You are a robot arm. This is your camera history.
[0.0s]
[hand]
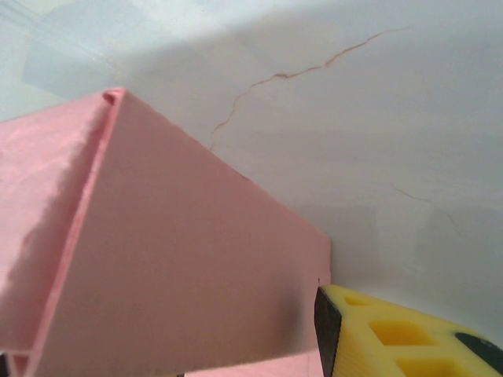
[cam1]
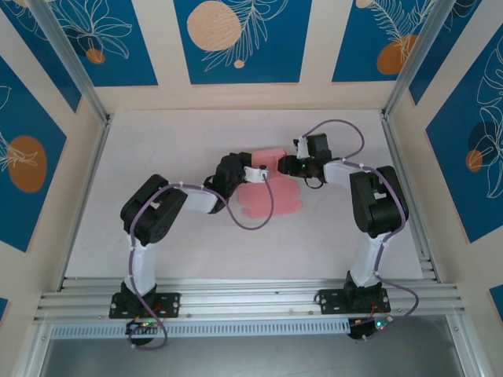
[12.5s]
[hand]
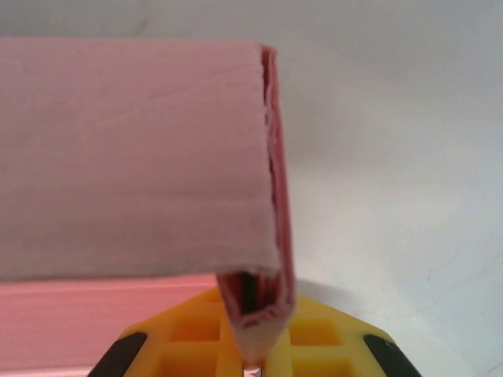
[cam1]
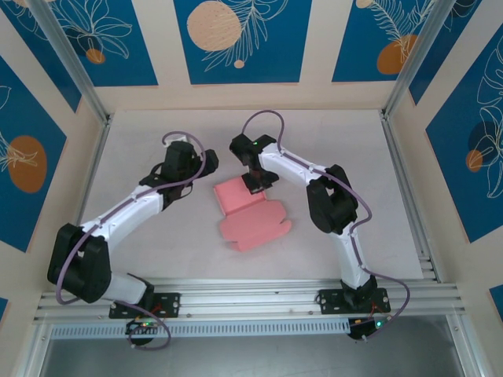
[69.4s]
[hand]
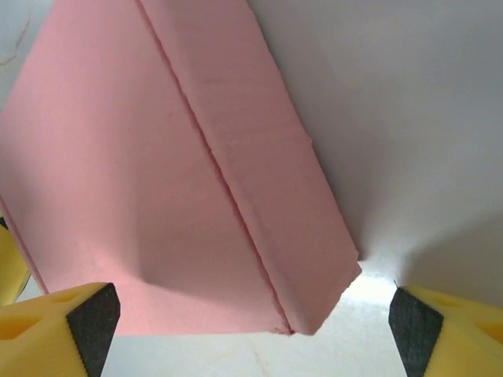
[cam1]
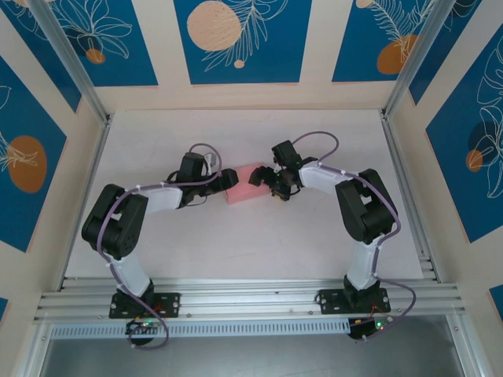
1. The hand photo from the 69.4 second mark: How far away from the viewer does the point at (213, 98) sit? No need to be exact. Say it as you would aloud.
Seventy-one millimetres.
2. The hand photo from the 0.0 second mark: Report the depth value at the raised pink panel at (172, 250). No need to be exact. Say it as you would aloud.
Fifty-seven millimetres.
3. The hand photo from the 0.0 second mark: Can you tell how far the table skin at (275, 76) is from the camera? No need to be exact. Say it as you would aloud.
One hundred fifty-one millimetres.
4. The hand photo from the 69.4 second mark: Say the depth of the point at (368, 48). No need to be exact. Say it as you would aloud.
Eighty-two millimetres.
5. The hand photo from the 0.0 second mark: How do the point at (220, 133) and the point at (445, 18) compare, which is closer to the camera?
The point at (445, 18).
